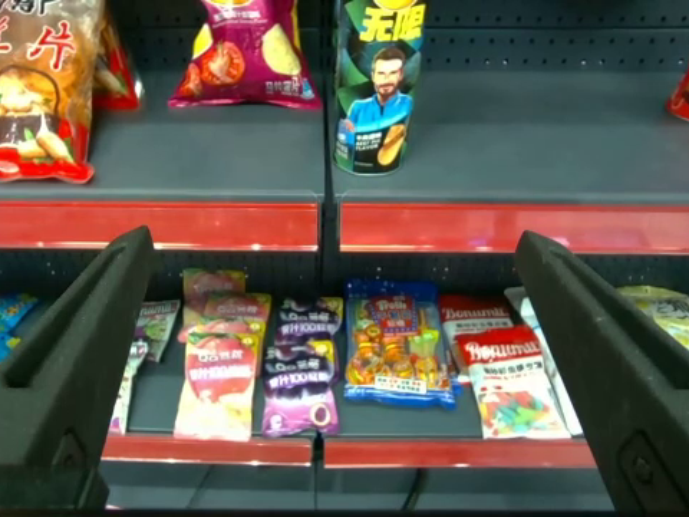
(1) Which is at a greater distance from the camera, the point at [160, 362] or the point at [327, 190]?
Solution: the point at [160, 362]
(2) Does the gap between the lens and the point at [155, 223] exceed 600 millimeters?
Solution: no
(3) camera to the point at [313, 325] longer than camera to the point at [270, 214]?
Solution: yes
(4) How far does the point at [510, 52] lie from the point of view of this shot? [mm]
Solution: 625 millimeters
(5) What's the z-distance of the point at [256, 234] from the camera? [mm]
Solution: 391 millimeters
